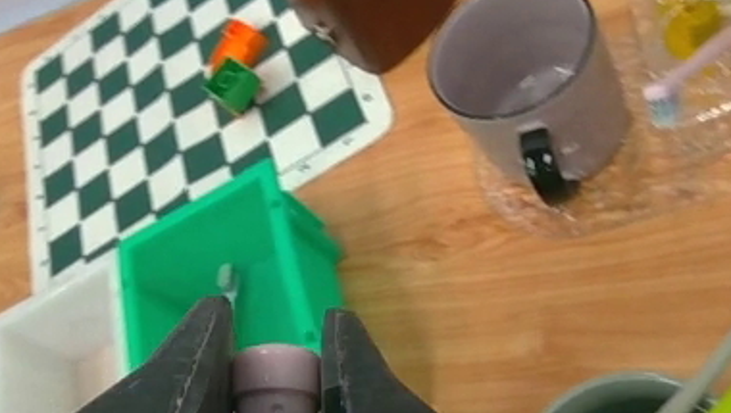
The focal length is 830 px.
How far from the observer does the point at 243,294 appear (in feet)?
1.812

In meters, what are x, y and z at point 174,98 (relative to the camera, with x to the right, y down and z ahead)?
(-0.161, -0.090, 0.687)

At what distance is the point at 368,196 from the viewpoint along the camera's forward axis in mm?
547

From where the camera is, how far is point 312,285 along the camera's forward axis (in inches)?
18.08

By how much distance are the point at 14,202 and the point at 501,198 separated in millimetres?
468

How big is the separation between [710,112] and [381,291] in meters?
0.212

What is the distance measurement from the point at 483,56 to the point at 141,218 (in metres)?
0.310

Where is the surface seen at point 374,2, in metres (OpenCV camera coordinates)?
(0.005, -0.134, 0.546)

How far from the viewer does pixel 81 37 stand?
80.0 cm

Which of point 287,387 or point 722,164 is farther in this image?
point 722,164

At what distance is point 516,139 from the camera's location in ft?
1.383

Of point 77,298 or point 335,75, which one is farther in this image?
point 335,75

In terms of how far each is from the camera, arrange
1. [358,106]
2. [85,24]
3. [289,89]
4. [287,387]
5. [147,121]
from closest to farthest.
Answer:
[287,387]
[358,106]
[289,89]
[147,121]
[85,24]

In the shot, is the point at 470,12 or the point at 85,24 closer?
the point at 470,12

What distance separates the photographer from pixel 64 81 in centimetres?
78.1

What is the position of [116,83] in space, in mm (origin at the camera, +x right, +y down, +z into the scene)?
(-227, -112, 740)

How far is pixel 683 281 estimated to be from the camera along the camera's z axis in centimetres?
42.7

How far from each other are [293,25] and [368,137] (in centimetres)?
14.3

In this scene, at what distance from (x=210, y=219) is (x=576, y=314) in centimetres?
22.2

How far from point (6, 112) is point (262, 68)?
0.325 m

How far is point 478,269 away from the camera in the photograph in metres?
0.485

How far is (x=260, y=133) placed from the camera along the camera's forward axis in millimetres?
620

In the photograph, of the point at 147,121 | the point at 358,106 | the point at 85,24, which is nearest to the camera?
the point at 358,106
